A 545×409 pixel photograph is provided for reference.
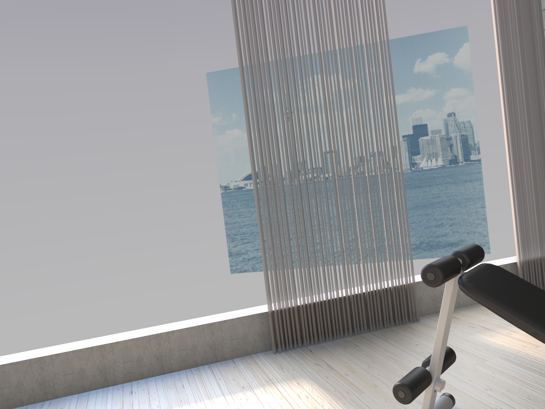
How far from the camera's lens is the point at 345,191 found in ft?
106

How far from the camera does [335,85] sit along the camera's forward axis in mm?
3181

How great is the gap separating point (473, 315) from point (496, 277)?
1830mm

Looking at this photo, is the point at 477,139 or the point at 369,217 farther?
the point at 477,139

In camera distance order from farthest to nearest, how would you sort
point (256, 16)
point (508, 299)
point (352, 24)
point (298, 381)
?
point (352, 24) → point (256, 16) → point (298, 381) → point (508, 299)

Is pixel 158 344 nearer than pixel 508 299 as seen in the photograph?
No

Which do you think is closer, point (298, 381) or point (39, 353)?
point (298, 381)

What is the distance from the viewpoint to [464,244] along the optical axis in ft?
102

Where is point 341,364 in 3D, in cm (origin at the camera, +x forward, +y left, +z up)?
(276, -41, -93)

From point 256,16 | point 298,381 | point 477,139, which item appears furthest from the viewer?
point 477,139

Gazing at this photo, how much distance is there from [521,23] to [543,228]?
161 cm

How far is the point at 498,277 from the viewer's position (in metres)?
1.72

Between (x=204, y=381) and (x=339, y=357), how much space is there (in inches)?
32.2

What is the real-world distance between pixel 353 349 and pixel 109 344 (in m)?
1.49

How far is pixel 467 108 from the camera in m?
30.4

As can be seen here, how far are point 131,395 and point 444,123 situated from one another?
31166mm

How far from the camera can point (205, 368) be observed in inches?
116

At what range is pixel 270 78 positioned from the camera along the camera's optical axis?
308cm

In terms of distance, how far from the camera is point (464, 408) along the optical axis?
2.10 metres

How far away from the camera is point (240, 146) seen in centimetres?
3386

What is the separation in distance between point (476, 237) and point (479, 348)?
3052 centimetres

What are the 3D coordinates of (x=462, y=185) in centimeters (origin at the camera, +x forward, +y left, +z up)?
(3074, -1236, 127)

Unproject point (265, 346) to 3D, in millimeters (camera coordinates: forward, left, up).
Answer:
(3122, 44, -938)
